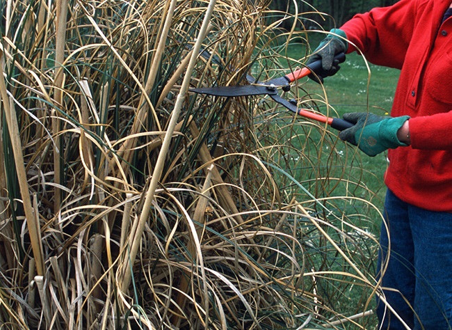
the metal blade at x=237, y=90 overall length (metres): 0.24
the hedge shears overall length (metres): 0.51
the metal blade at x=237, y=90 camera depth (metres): 2.42
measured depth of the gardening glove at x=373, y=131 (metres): 2.87
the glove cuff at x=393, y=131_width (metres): 0.10
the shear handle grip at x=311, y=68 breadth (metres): 0.03
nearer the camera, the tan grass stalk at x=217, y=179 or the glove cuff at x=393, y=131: tan grass stalk
